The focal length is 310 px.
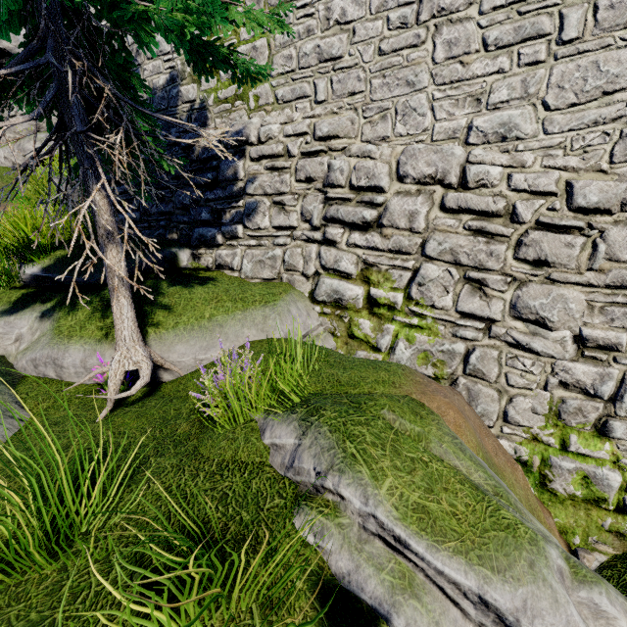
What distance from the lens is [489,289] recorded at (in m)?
4.49

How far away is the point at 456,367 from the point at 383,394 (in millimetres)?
2654

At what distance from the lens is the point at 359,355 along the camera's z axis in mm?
5281

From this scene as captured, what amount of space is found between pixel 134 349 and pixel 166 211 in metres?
4.44

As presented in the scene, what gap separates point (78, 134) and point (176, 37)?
1.54m

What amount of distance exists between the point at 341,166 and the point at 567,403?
15.8 ft

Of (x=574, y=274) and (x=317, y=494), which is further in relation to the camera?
(x=574, y=274)

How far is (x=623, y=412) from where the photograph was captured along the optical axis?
13.2ft

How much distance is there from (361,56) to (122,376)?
19.6 feet

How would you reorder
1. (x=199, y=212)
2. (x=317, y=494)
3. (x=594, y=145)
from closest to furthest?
(x=317, y=494), (x=594, y=145), (x=199, y=212)

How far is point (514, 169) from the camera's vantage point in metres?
4.36

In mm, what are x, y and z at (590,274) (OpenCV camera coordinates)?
(3593, -502, 4070)

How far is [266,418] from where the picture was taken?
2.66 m

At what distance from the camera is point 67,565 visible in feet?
5.80

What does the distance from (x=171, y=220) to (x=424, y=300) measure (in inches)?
229

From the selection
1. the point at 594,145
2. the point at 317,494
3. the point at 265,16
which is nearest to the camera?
the point at 317,494

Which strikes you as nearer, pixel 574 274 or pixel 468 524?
pixel 468 524

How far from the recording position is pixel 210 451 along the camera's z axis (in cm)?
266

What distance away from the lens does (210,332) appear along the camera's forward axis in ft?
15.3

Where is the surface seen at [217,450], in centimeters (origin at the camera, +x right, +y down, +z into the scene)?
(-81, 114, 262)

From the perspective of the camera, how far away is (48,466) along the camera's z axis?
9.04ft

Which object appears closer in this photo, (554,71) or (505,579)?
(505,579)

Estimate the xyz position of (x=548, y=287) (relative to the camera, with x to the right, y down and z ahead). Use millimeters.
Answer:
(3140, -347, 4195)
